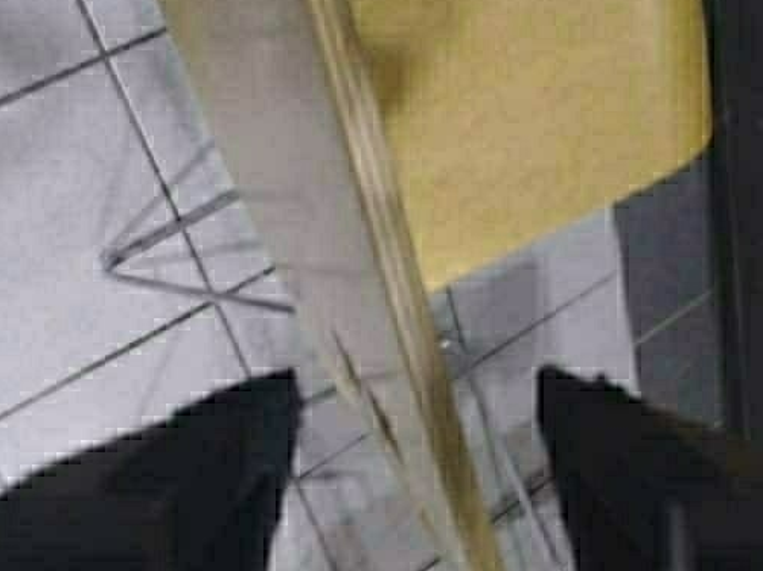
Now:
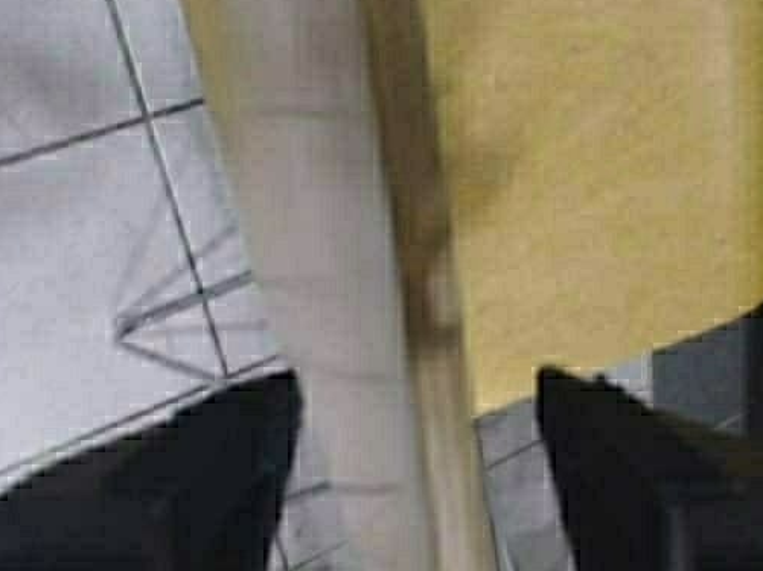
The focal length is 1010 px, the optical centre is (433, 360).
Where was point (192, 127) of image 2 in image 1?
[149, 60]
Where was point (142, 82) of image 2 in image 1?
[95, 22]
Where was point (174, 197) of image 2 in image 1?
[141, 129]
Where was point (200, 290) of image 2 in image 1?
[178, 218]
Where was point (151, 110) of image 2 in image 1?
[108, 48]
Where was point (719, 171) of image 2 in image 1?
[642, 31]
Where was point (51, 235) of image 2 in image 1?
[29, 179]
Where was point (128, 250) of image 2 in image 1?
[104, 186]
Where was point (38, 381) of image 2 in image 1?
[37, 320]
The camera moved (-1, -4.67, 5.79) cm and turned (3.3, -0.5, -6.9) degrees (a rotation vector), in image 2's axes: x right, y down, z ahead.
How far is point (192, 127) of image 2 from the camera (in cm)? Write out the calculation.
In image 1: (149, 60)
Lens distortion: small
Corrected for the turn = (149, 60) rotated by (-3.3, 0.5, 6.9) degrees = (197, 92)
Shift in y = 92 - 127 = -35 px
Pixels from centre = 92 - 360 = -268 px
Depth = (focal length × move down - pixels from centre × move ahead) / shift = (1010 × (-4.67) - (-268) × 5.79) / (-35) = (-4716.7 - (-1551.72)) / (-35) = -3164.98 / (-35) = 90.4 cm
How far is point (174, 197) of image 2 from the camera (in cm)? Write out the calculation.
In image 1: (141, 129)
Lens distortion: small
Corrected for the turn = (141, 129) rotated by (-3.3, 0.5, 6.9) degrees = (180, 158)
Shift in y = 158 - 197 = -39 px
Pixels from centre = 158 - 360 = -202 px
Depth = (focal length × move down - pixels from centre × move ahead) / shift = (1010 × (-4.67) - (-202) × 5.79) / (-39) = (-4716.7 - (-1169.58)) / (-39) = -3547.12 / (-39) = 91.0 cm
